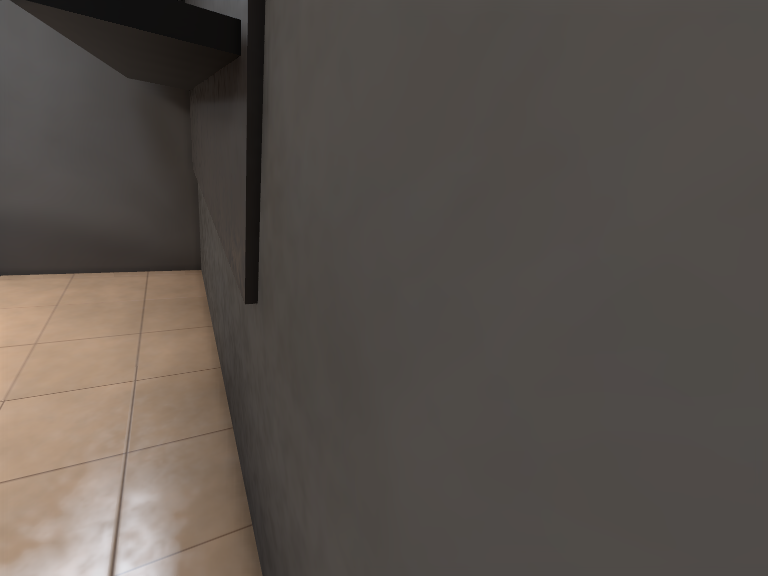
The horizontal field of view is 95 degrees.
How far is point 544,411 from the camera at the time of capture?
12.4 centimetres

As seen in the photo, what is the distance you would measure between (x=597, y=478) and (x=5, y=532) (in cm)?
109.2

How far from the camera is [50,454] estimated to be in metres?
0.86

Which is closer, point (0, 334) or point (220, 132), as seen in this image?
point (220, 132)

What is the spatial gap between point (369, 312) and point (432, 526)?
0.12 meters

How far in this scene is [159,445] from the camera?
3.045ft

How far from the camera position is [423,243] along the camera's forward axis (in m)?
0.18

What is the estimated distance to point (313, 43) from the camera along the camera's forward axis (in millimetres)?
295

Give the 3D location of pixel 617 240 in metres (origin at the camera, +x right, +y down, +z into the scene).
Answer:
(0.066, -0.014, 0.100)

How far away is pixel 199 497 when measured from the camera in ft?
2.69

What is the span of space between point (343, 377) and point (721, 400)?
23.1 centimetres

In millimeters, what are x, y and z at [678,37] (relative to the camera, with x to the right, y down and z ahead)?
(72, -61, 85)

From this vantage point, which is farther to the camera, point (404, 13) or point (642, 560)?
point (404, 13)

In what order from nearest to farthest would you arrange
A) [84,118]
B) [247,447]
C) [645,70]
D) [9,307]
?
[645,70], [247,447], [9,307], [84,118]

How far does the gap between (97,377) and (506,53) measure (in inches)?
55.91

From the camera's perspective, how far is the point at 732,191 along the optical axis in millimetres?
79

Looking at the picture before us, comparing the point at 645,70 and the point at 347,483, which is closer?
the point at 645,70

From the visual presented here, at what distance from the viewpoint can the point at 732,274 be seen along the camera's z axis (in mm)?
80

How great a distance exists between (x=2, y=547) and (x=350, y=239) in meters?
0.98

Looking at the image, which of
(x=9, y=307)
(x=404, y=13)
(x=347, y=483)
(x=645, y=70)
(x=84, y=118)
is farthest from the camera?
(x=84, y=118)

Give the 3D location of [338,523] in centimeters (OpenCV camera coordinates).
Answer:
(-4.0, 20.7, 30.9)

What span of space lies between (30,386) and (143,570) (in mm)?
732

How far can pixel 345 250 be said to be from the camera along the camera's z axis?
263mm
